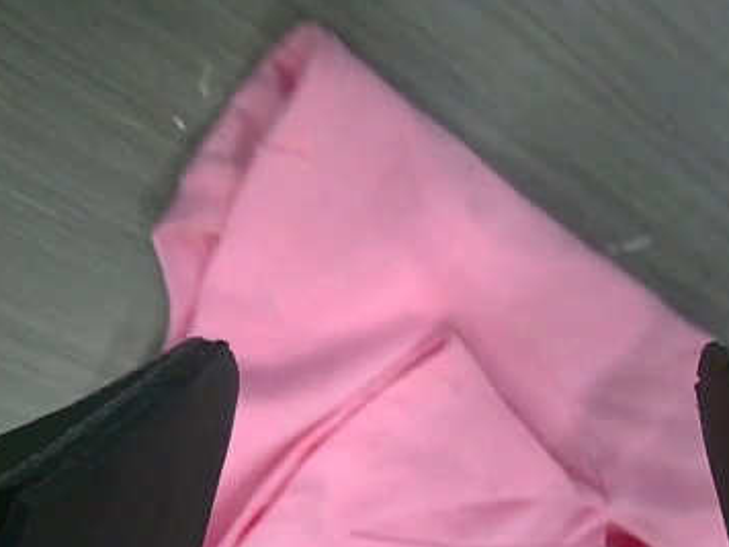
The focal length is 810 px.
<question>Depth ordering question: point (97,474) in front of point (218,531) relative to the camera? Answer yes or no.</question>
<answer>yes</answer>
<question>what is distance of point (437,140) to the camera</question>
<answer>0.288 meters</answer>
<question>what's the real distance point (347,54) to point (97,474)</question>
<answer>0.197 meters</answer>
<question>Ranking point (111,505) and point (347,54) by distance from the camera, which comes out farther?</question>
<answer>point (347,54)</answer>
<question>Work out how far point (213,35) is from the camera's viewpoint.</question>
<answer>0.285 meters</answer>
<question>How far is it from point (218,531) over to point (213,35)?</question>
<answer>0.177 meters</answer>
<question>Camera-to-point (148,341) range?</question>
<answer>0.302 meters</answer>
